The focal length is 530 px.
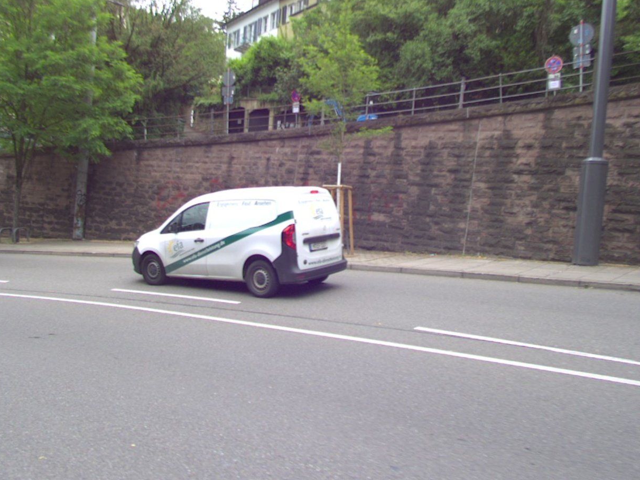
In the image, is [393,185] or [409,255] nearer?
[409,255]

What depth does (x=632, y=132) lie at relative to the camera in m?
12.2

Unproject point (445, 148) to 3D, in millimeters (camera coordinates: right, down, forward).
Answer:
(3496, -2479, 14802)

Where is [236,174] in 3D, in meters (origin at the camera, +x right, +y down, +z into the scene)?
(-2.90, -2.20, 18.18)

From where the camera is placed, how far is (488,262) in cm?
1229

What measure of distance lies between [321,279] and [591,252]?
22.6 ft

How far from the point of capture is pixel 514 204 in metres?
13.6

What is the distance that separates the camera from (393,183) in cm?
1551

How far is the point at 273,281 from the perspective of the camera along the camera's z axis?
8.50 metres

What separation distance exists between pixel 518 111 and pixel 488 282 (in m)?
6.02

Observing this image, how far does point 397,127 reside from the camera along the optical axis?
15534 mm

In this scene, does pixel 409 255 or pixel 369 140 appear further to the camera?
pixel 369 140

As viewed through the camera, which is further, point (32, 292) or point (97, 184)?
point (97, 184)

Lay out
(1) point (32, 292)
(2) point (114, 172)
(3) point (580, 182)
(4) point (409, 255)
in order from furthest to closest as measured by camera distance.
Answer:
(2) point (114, 172) → (4) point (409, 255) → (3) point (580, 182) → (1) point (32, 292)

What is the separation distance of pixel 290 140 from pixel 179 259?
861cm

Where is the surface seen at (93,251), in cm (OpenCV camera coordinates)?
(-683, 33, 1571)

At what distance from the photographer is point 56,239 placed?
20624 millimetres

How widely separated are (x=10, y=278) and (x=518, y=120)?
12.8 m

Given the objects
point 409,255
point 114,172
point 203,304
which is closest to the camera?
point 203,304

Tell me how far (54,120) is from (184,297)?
12.2m

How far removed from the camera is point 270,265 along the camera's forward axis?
335 inches

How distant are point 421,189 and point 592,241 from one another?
15.5 ft

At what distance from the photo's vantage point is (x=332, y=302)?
320 inches
